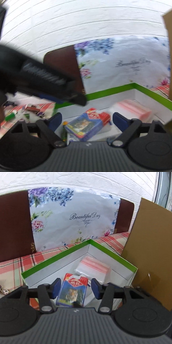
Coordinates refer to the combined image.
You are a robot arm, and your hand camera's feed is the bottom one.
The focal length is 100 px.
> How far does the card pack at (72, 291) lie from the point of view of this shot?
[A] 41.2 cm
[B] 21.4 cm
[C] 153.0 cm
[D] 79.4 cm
[B]
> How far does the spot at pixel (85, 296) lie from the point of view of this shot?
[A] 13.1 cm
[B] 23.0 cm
[B]
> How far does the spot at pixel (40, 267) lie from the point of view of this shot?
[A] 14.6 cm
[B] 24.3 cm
[B]
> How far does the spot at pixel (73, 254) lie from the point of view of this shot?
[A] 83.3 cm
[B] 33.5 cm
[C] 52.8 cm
[B]
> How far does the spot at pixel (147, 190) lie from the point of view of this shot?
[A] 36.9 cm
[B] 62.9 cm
[B]
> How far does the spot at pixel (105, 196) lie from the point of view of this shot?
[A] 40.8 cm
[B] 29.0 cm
[A]
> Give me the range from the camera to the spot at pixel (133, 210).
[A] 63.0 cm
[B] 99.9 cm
[A]
